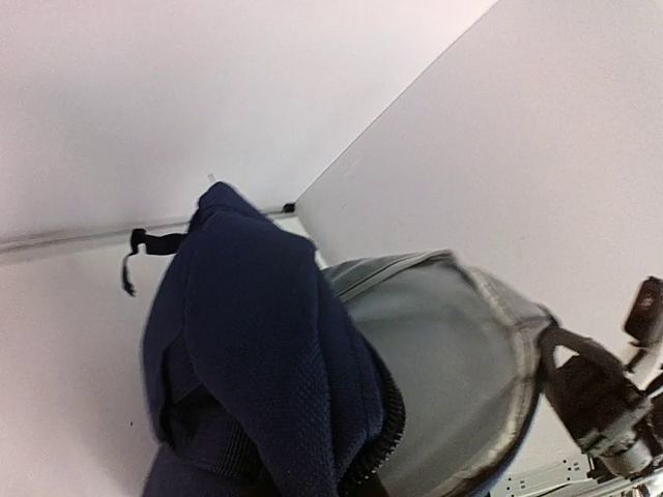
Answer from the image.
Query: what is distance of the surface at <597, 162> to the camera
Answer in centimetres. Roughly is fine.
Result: about 50 centimetres
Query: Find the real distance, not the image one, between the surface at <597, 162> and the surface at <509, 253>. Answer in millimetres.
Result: about 253 millimetres
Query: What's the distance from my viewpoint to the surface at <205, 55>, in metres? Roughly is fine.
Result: about 0.37 metres
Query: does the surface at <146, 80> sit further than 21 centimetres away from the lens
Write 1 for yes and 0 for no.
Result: 1
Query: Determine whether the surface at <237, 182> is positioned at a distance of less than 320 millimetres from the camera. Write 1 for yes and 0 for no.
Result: 0
